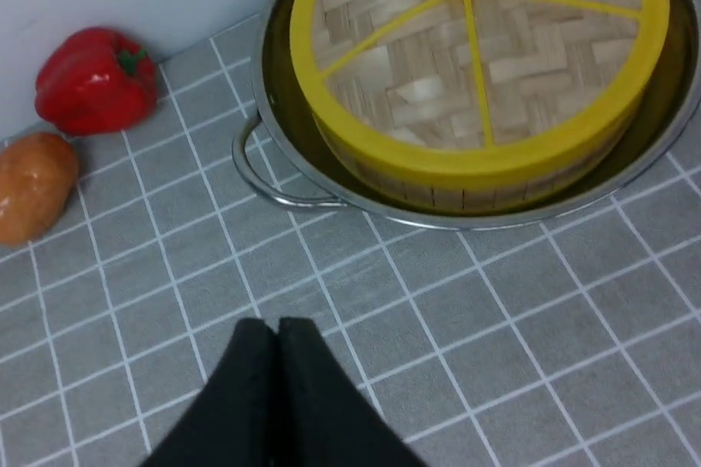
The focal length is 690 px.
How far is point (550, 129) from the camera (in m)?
0.367
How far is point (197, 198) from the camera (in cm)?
50.4
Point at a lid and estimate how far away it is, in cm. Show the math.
Pixel: (480, 21)
Edges: (291, 48), (660, 48)
Size in pixels = 660 - 291 = 369 px
Actual size ~ 20.3 cm
Distance = focal length * actual size / size in pixels = 690 * 20.3 / 369 = 38.0 cm
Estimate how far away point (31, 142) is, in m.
0.504
